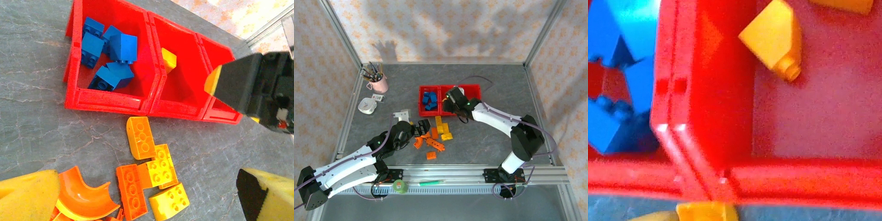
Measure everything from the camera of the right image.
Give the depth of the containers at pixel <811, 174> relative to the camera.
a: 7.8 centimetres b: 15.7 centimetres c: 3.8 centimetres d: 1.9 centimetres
b: 15.7 centimetres
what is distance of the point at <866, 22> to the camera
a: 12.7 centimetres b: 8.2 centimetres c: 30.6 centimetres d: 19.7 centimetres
d: 19.7 centimetres
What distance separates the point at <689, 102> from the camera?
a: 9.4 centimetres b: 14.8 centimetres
b: 14.8 centimetres
